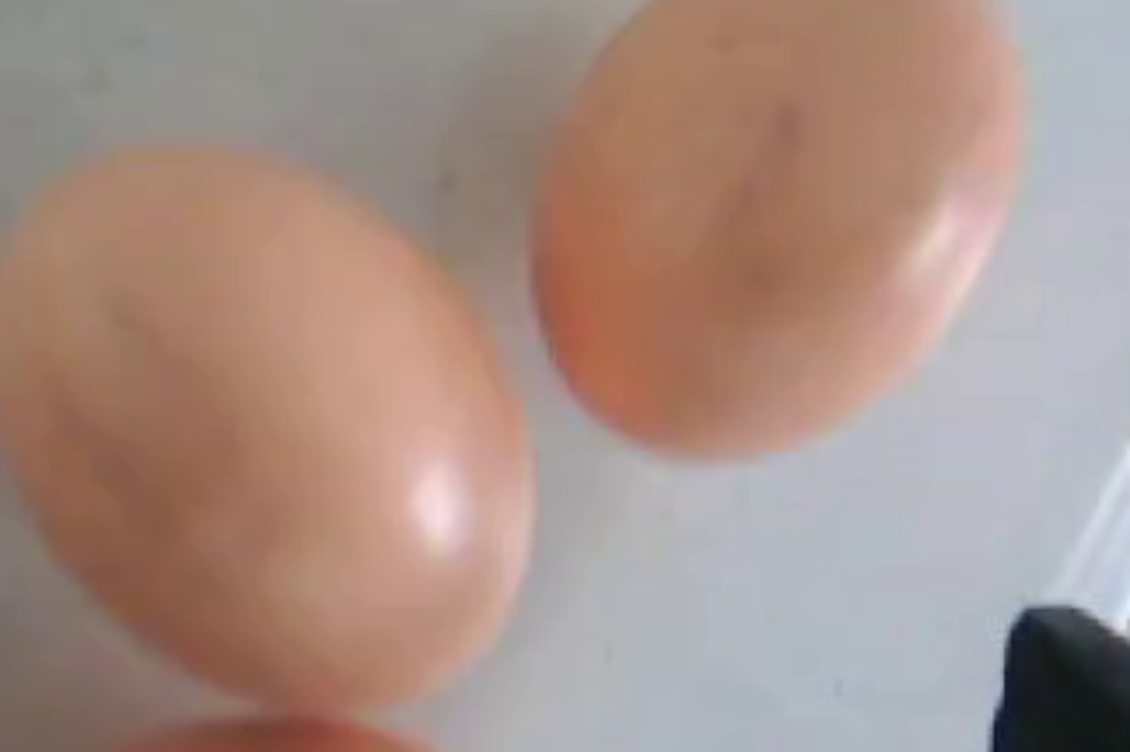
Q: Would you mind estimating how wide one of the smooth orange-brown oval eggs is?
A: My estimate is 5.5 centimetres.
